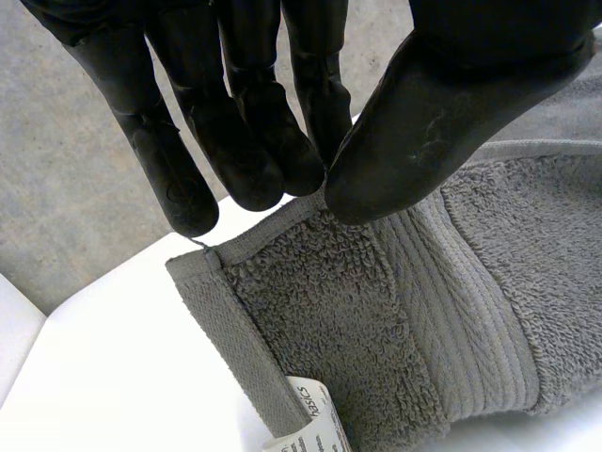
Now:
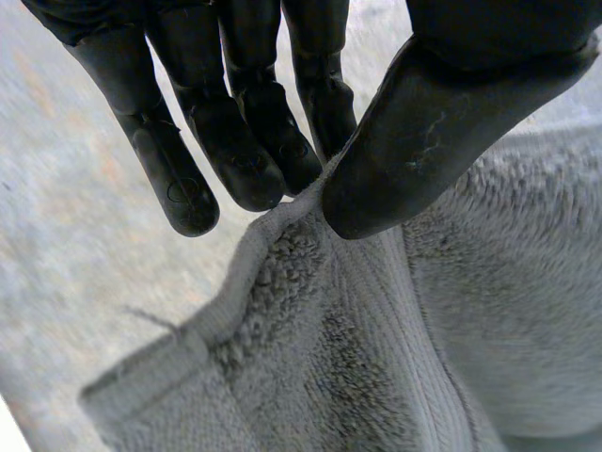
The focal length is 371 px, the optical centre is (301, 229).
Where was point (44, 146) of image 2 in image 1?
out of view
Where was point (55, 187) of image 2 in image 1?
out of view
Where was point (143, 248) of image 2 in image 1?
[60, 76]
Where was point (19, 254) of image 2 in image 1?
out of view
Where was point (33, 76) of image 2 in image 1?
out of view
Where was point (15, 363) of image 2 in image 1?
out of view
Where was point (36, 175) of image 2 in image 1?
out of view
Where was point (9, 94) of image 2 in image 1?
out of view
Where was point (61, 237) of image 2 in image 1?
out of view
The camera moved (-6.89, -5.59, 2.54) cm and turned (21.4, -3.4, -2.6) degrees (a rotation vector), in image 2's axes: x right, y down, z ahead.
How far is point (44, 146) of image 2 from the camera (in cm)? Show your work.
Match in image 1: out of view, so can't triangulate
Depth by eye ≈ 57.3 cm
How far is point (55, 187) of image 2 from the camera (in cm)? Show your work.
Match in image 1: out of view, so can't triangulate
Depth by eye ≈ 57.4 cm
